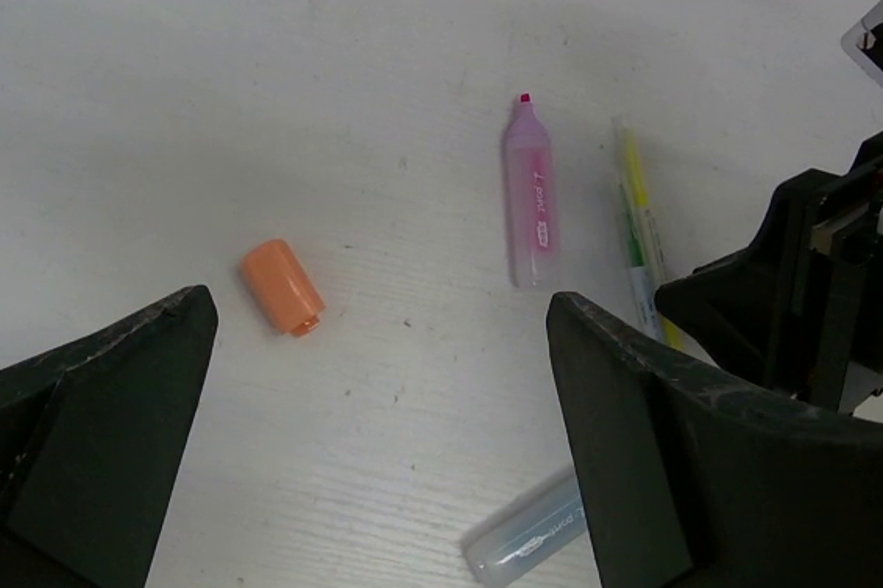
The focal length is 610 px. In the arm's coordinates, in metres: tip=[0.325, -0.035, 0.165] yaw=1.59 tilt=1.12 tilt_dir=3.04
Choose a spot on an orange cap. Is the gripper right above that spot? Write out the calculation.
Orange cap: at (289, 298)
Where the gripper would land: (317, 337)
Gap right in the picture ≈ -0.015 m
Gap up in the picture ≈ 0.016 m
Picture right, in the arm's axes = (cos(yaw), sin(yaw)) = (cos(1.59), sin(1.59)) = (-0.019, 1.000)
Picture up, in the arm's axes = (-sin(yaw), cos(yaw)) = (-1.000, -0.019)
Move = gap right * picture right + gap up * picture up = -0.015 * (-0.019, 1.000) + 0.016 * (-1.000, -0.019) = (-0.016, -0.015) m
Target = tip + move = (0.325, -0.035) + (-0.016, -0.015) = (0.309, -0.050) m
Distance to move = sqrt((-0.016)^2 + (-0.015)^2) = 0.022 m
Lined up (within 0.02 m)? 0.022 >= 0.02, so no
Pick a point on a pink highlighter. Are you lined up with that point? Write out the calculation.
Pink highlighter: at (531, 197)
Where the gripper would land: (317, 337)
Gap right in the picture ≈ 0.104 m
Gap up in the picture ≈ 0.071 m
Picture right, in the arm's axes = (cos(yaw), sin(yaw)) = (cos(1.59), sin(1.59)) = (-0.019, 1.000)
Picture up, in the arm's axes = (-sin(yaw), cos(yaw)) = (-1.000, -0.019)
Move = gap right * picture right + gap up * picture up = 0.104 * (-0.019, 1.000) + 0.071 * (-1.000, -0.019) = (-0.073, 0.103) m
Target = tip + move = (0.325, -0.035) + (-0.073, 0.103) = (0.252, 0.068) m
Distance to move = sqrt((-0.073)^2 + 0.103^2) = 0.126 m
Lined up (within 0.02 m)? 0.126 >= 0.02, so no
